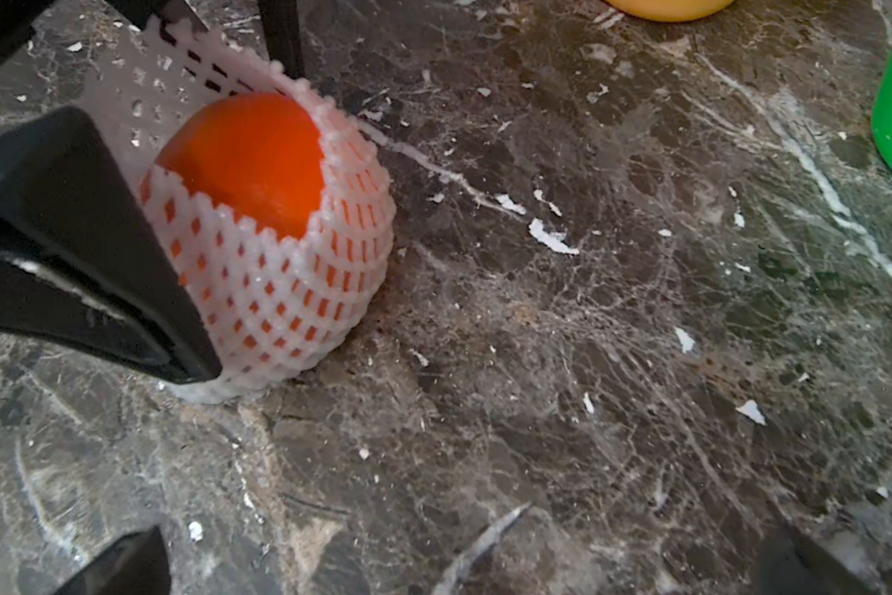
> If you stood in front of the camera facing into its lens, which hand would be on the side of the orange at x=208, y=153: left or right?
Right
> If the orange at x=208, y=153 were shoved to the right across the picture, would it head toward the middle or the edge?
The middle
